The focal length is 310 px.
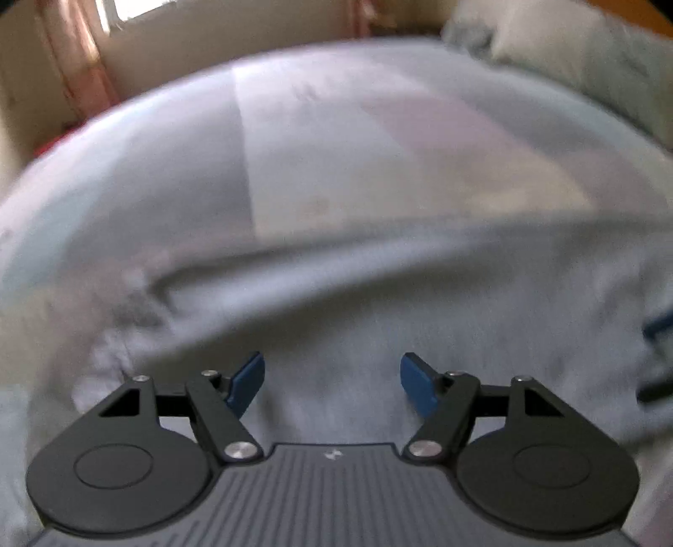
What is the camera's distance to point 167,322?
229mm

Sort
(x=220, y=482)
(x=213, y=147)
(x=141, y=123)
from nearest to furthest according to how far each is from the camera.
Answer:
(x=220, y=482), (x=213, y=147), (x=141, y=123)

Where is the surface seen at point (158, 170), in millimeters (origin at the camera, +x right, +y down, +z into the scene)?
(-265, -172, 399)

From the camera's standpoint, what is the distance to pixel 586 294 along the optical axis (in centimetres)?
21.0

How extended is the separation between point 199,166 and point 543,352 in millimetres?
442

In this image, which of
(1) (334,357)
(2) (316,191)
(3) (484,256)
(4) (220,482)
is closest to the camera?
(4) (220,482)

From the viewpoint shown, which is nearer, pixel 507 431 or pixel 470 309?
pixel 507 431

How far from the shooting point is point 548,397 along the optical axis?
74mm

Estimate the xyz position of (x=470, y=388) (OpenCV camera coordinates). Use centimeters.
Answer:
(4.3, 3.3, 9.1)

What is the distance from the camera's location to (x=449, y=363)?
192mm

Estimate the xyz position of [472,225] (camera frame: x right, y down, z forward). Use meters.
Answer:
(0.125, -0.054, 0.267)

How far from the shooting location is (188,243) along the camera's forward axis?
0.284 metres

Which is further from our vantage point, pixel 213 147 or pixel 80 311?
pixel 213 147

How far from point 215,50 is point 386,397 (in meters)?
2.163

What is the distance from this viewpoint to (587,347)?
7.17 inches

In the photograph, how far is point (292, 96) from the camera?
1.731 feet

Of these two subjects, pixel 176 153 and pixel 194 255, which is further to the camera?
pixel 176 153

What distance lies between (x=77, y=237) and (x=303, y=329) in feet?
1.200

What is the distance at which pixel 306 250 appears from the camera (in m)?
0.264

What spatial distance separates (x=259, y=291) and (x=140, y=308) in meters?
0.114

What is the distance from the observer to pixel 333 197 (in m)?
0.305

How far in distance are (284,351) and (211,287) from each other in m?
0.090

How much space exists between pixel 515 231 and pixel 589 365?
5.59 inches
